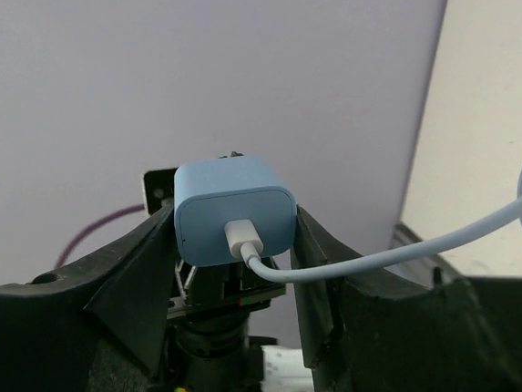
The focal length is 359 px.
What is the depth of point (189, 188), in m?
0.127
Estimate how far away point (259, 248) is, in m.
0.118
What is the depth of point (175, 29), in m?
0.568
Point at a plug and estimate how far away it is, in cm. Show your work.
Position in the image: (226, 199)
Edge pixels: (174, 219), (294, 199)
Apparent size = √((294 - 174)² + (219 - 199)²) = 122 px
Actual size ≈ 4.3 cm
Distance from the camera = focal length × actual size / apparent size = 359 × 4.3 / 122 = 12.7 cm
